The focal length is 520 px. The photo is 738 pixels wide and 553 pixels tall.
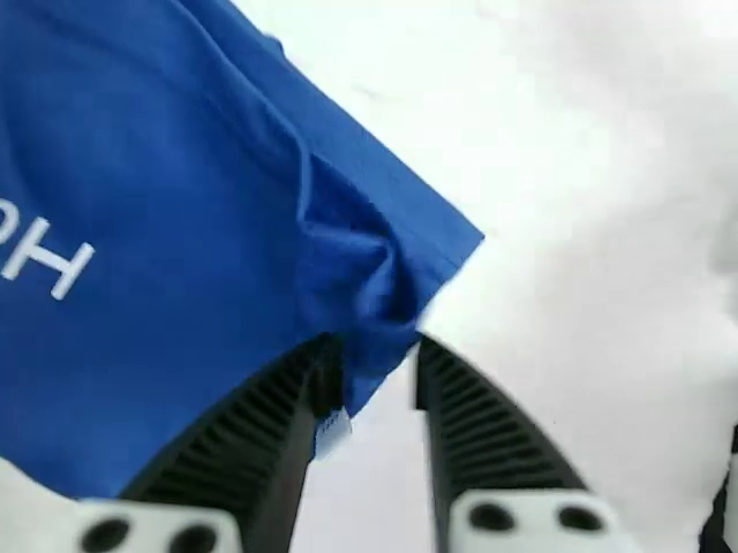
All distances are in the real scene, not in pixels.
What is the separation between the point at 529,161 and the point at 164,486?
5.35 inches

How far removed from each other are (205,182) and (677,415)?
0.191 metres

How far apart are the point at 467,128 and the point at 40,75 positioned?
12.2 centimetres

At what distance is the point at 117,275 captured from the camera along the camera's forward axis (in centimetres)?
16.0

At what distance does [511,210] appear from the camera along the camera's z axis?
0.171 m

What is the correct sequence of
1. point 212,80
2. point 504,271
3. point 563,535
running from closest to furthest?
point 563,535
point 212,80
point 504,271

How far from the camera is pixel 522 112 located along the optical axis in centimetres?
15.9

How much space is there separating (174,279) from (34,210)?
1.72 inches

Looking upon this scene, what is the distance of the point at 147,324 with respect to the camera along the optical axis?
0.166 m

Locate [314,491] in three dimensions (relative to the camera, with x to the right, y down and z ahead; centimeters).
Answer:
(-2.3, 8.9, 21.6)

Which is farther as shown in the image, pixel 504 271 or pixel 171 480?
pixel 504 271

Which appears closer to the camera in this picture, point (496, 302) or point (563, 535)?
point (563, 535)

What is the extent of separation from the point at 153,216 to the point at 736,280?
19.4 cm

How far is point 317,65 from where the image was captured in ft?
0.505

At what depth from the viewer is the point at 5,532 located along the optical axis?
8.78 inches

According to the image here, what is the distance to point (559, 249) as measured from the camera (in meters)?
0.176

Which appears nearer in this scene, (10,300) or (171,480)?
(171,480)

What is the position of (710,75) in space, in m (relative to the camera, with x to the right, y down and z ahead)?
(0.102, -0.060, 0.155)

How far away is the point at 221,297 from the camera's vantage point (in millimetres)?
168

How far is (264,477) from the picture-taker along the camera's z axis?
8.6 centimetres

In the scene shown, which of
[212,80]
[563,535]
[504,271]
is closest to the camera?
[563,535]

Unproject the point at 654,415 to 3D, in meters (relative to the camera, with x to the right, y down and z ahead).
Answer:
(0.110, 0.054, 0.201)

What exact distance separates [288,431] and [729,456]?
19.9 cm
